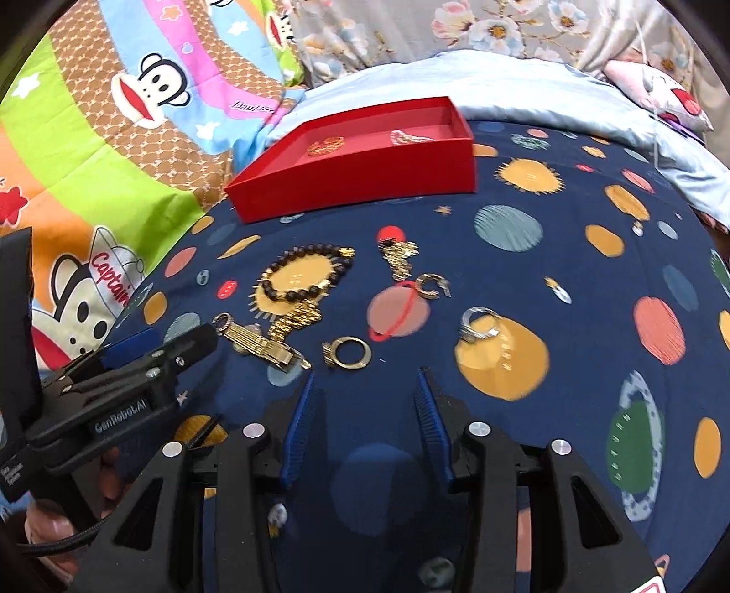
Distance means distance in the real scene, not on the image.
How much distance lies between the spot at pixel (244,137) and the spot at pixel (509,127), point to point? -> 0.451 m
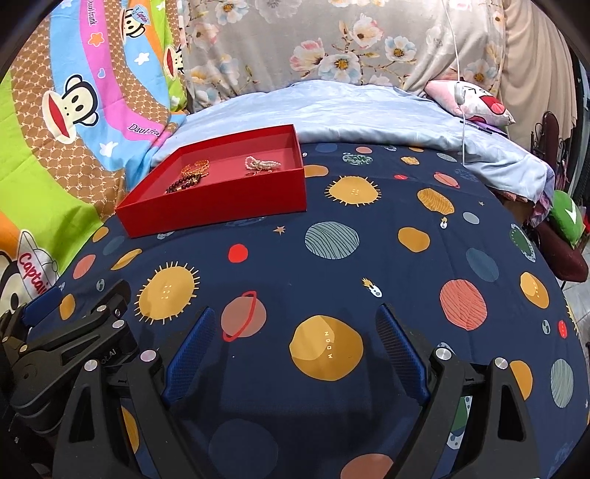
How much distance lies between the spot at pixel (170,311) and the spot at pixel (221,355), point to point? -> 0.065 m
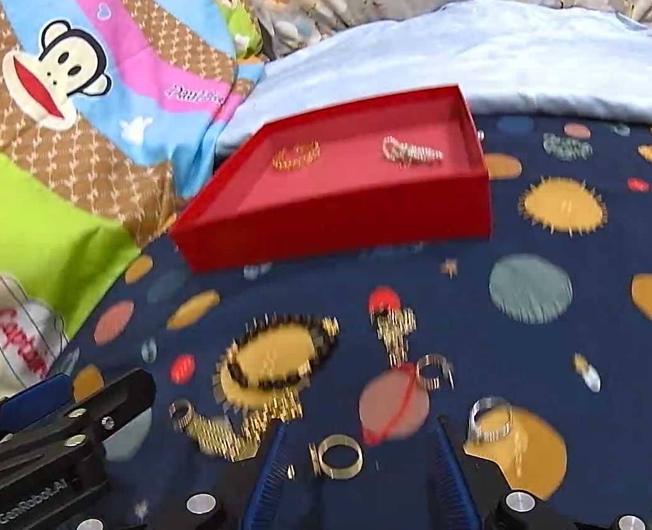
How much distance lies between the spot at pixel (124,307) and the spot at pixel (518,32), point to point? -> 0.937 m
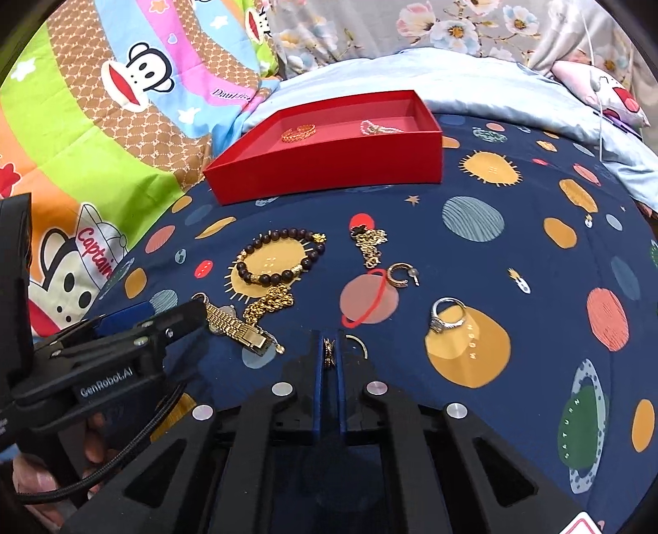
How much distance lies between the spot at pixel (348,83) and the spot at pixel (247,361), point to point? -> 0.634 m
